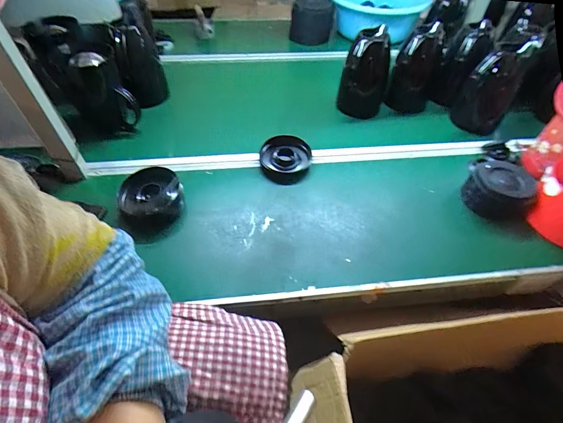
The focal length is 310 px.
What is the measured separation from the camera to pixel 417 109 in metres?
0.98

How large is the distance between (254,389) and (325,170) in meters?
0.50

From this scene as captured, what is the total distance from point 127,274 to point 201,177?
44.0 centimetres

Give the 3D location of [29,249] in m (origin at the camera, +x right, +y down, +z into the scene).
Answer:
(-0.183, 0.027, 0.228)

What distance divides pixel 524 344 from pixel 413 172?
1.428 feet

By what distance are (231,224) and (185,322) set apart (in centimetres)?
24.9

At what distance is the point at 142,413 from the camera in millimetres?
229

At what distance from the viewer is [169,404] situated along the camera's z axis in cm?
27.2

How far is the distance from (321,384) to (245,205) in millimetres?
357

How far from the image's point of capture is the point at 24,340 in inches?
8.48

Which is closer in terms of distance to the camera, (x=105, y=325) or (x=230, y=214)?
(x=105, y=325)

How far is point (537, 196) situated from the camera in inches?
24.78

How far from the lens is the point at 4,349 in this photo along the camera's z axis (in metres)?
0.20

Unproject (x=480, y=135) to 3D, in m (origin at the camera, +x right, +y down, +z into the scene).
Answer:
(0.576, -0.221, 0.911)

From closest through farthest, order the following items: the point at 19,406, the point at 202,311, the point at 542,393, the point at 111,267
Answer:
1. the point at 19,406
2. the point at 111,267
3. the point at 202,311
4. the point at 542,393

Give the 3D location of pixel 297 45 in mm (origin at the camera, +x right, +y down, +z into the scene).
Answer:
(65, -655, 1246)

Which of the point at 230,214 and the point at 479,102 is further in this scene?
the point at 479,102

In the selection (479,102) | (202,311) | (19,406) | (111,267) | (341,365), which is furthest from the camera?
(479,102)

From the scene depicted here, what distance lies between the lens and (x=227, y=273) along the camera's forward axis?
56.1 centimetres

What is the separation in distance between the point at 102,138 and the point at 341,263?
2.200ft

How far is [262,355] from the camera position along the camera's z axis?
1.237 feet

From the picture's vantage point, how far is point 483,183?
689 millimetres

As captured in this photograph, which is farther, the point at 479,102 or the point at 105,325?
the point at 479,102
